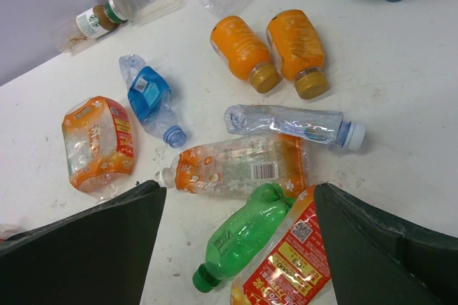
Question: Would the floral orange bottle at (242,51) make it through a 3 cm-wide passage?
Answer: No

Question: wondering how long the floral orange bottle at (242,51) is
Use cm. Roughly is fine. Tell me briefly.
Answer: Judging from the image, the floral orange bottle at (242,51) is about 12 cm long.

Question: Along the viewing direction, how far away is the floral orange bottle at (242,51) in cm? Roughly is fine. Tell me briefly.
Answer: The distance between the lens and the floral orange bottle at (242,51) is 38 cm.

